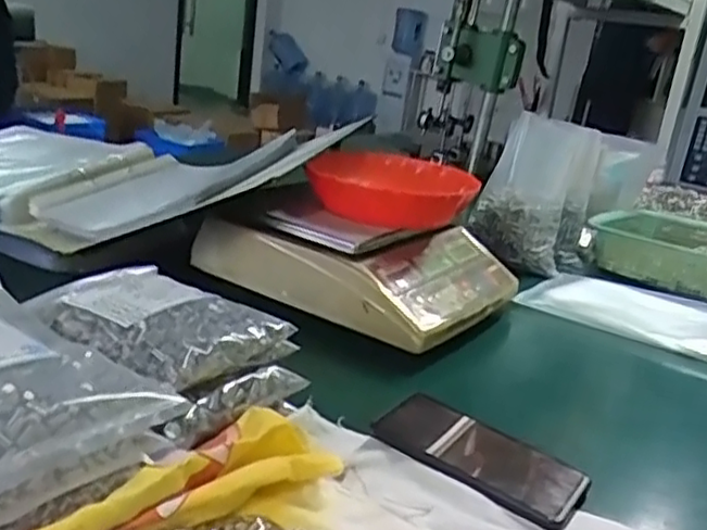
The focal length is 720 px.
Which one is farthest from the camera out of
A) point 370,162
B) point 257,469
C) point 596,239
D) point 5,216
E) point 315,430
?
point 596,239

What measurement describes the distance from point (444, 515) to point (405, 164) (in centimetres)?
53.5

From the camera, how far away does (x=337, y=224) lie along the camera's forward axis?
841 mm

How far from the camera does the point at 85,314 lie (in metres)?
0.530

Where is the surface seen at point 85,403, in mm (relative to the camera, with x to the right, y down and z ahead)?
(-153, 79, 412)

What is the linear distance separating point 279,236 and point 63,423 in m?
0.434

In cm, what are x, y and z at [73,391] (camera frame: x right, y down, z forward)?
(-16.2, 7.3, 41.8)

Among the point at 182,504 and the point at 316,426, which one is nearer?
the point at 182,504

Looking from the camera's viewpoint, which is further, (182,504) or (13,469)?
(182,504)

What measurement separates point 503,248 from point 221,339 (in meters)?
0.675

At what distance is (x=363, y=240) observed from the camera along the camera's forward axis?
0.789m

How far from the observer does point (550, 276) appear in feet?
3.570

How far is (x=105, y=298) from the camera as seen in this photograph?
0.547 metres

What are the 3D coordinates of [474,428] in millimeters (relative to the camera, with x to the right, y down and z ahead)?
(97, 132, 583)

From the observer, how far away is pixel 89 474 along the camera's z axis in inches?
16.61

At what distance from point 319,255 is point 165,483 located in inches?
14.98

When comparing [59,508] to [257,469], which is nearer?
[59,508]

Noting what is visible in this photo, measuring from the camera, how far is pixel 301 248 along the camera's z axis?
794mm

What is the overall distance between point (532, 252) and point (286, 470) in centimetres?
68.5

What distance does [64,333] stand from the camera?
20.55 inches

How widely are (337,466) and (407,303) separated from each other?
0.308 metres

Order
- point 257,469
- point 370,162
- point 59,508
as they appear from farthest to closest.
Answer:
point 370,162
point 257,469
point 59,508

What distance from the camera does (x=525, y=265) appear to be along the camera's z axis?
3.575 feet
